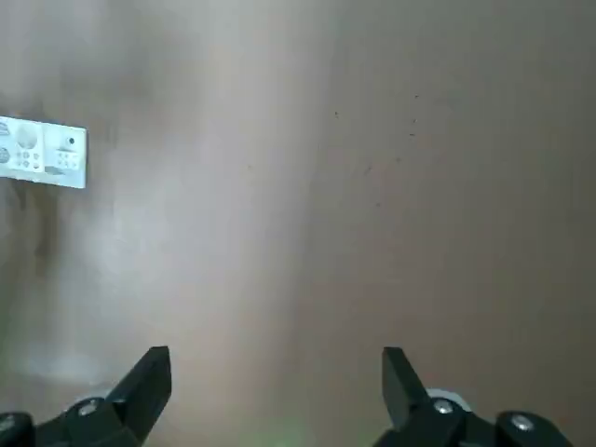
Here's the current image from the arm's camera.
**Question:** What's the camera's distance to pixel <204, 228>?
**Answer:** 60.5 centimeters.

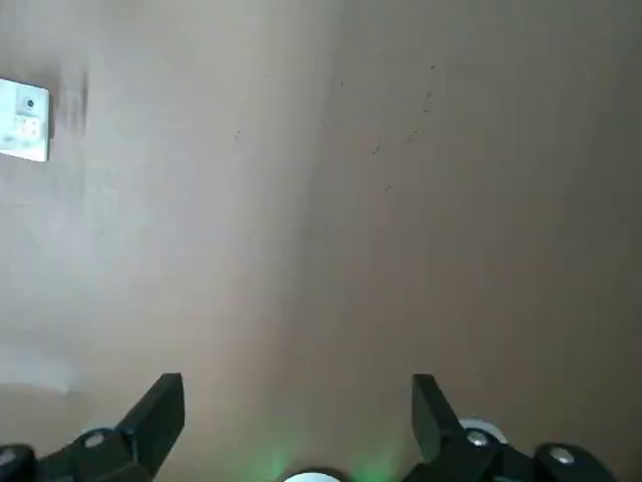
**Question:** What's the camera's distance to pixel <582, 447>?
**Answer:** 65.8 centimeters.

